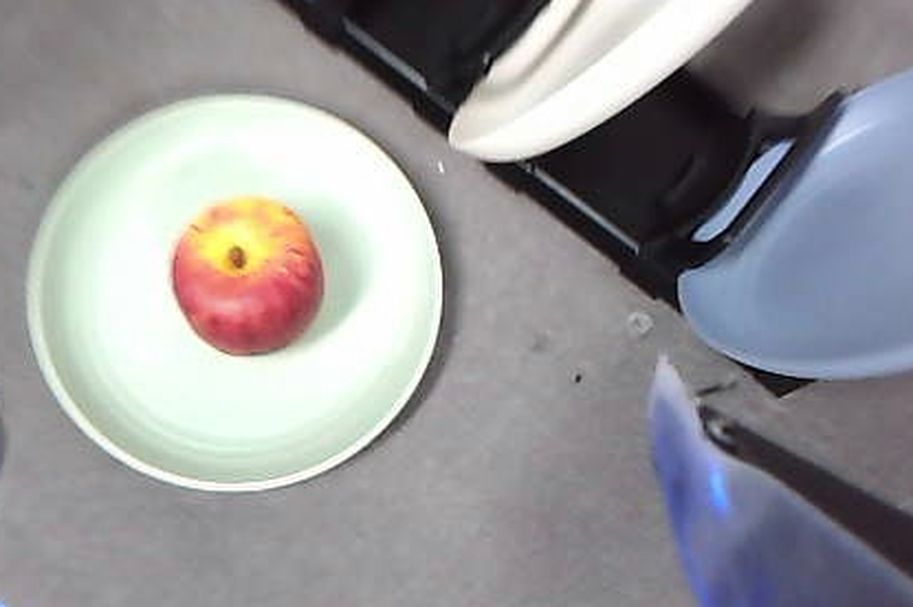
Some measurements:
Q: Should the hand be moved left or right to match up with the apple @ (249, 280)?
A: Left
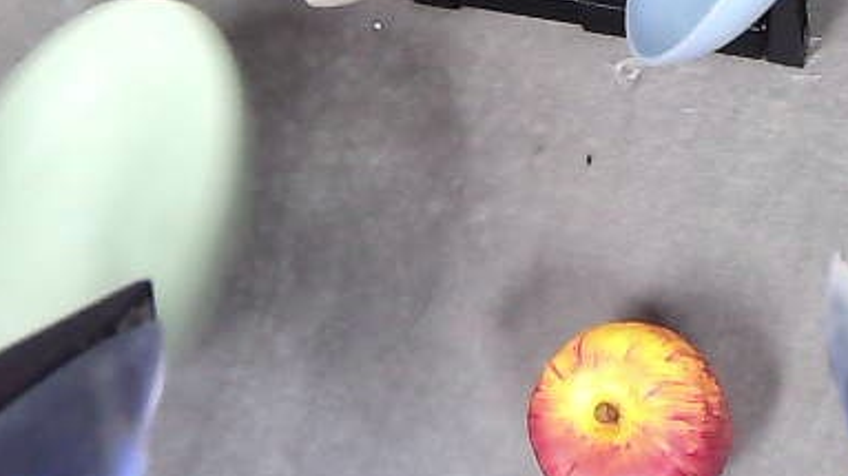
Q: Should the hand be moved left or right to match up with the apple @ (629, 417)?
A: Right
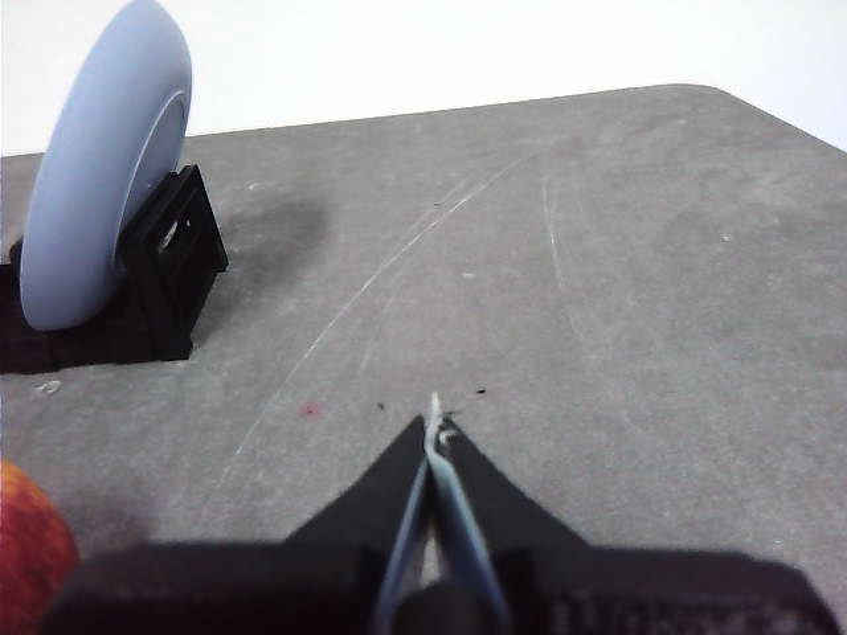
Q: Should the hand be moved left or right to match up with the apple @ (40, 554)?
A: Left
